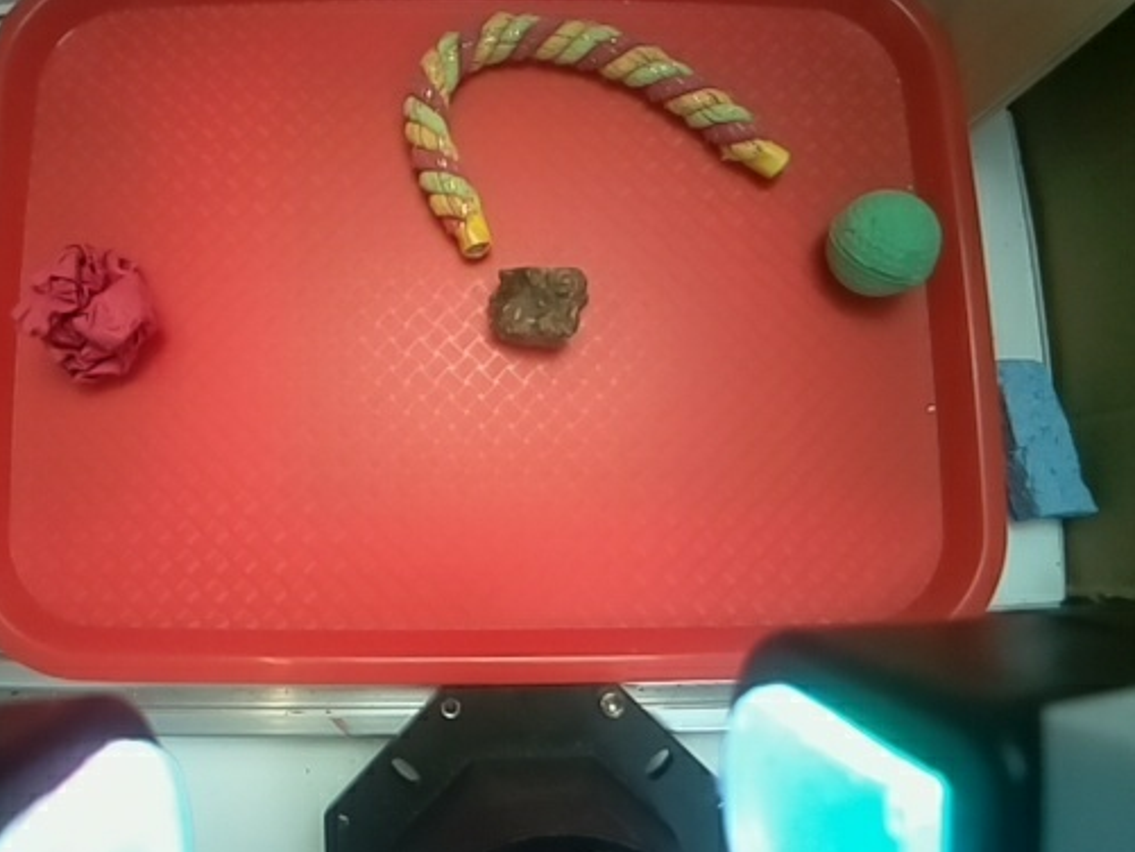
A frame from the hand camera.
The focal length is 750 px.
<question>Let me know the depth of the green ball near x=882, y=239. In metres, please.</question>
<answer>0.276 metres</answer>
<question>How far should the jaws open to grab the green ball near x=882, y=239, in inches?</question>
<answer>1.6 inches</answer>
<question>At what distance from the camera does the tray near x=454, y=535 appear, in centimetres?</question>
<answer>29.7 centimetres</answer>
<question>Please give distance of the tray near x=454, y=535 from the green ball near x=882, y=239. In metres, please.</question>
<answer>0.200 metres</answer>
